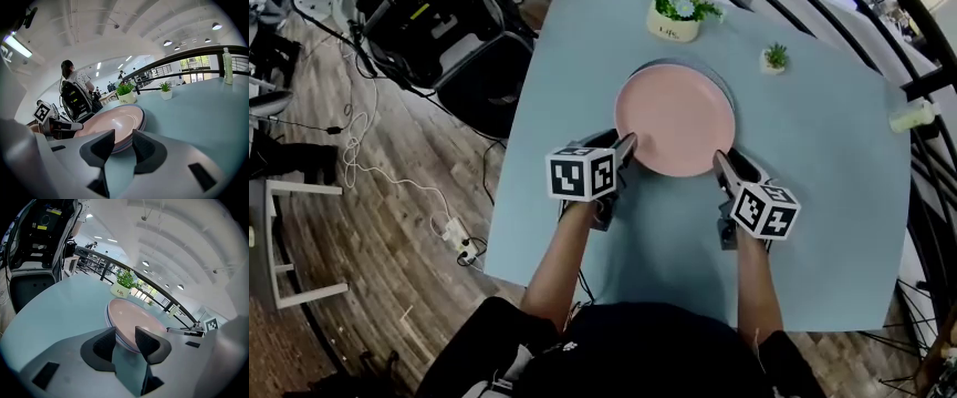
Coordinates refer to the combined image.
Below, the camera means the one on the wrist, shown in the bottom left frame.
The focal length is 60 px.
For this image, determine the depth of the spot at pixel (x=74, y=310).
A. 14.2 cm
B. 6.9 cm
A

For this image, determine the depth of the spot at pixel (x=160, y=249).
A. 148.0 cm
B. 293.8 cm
B

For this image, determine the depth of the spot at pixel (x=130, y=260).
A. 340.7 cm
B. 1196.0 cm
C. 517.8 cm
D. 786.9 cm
C

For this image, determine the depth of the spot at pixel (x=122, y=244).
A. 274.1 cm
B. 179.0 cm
A

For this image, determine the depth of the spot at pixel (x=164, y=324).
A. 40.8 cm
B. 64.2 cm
A

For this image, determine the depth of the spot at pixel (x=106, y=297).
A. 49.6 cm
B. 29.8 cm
B

